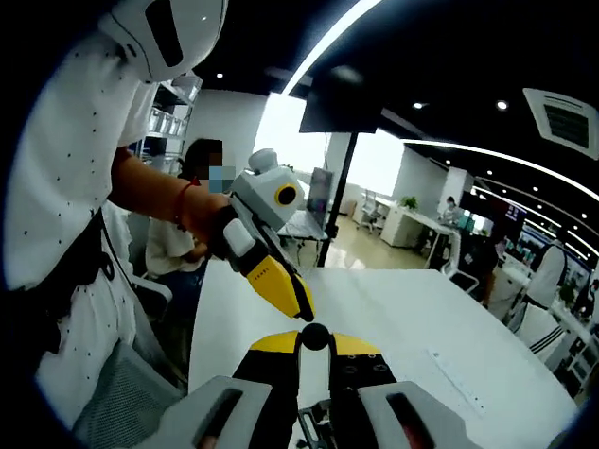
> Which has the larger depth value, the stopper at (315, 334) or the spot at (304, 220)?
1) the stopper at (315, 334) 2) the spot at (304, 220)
2) the spot at (304, 220)
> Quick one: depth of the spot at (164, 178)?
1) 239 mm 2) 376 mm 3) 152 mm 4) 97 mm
1) 239 mm
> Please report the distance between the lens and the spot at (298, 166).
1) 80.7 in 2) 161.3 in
2) 161.3 in
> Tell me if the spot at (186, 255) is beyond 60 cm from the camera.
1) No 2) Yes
2) Yes
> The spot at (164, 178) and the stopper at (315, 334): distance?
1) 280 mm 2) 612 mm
1) 280 mm
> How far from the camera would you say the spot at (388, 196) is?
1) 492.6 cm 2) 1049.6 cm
1) 492.6 cm
